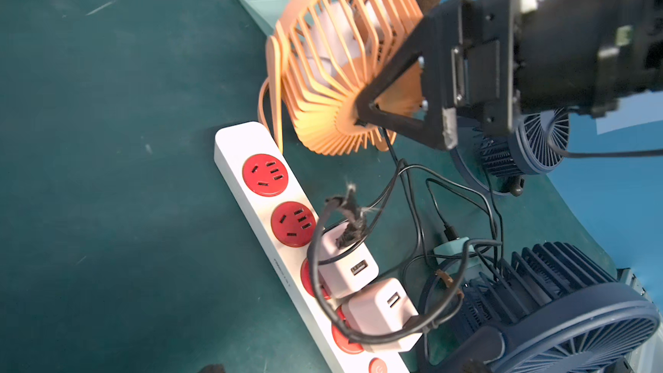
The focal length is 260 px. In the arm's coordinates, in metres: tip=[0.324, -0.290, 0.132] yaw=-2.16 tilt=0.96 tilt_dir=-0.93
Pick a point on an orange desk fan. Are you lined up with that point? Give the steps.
Orange desk fan: at (349, 17)
Going straight down, the gripper lands at: (279, 341)
Offset right in the image ≈ 0.003 m
Offset up in the image ≈ 0.181 m
Image right, in the arm's axes = (cos(yaw), sin(yaw)) = (cos(-2.16), sin(-2.16)) = (-0.556, -0.831)
Image up, in the arm's axes = (-sin(yaw), cos(yaw)) = (0.831, -0.556)
Move = offset right × image right + offset up × image up = 0.003 × (-0.556, -0.831) + 0.181 × (0.831, -0.556) = (0.149, -0.103) m
Target = tip + move = (0.324, -0.290) + (0.149, -0.103) = (0.473, -0.393) m
Length of the move = √(0.149² + (-0.103)²) = 0.181 m
Lined up (within 0.02 m)? 0.181 ≥ 0.02, so no
